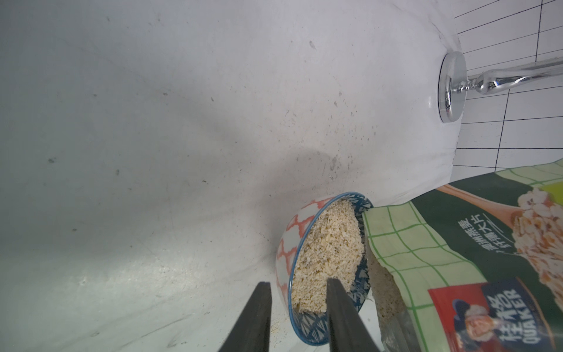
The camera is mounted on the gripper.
[request] How far into the scene is the surface at 432,241, counting from the camera? Round it.
[reply] About 6 in
[request] how far the surface at 135,122 from the surface at 105,59
Round it.
[reply] About 1 in
[request] What's the 3D distance the surface at 287,289 to the surface at 432,241? Round it.
[reply] About 4 in
[request] The surface at 249,304 closer than the surface at 141,280? Reply YES or NO.
[reply] YES
[request] the camera and the surface at 135,122 more than 1.8 in apart? Reply YES or NO.
[reply] YES
[request] In this picture, how far from the camera is the surface at 287,289? Round it.
[reply] About 5 in
[request] Work out how far the surface at 522,324 is from the camera's viewpoint. Round it.
[reply] About 4 in
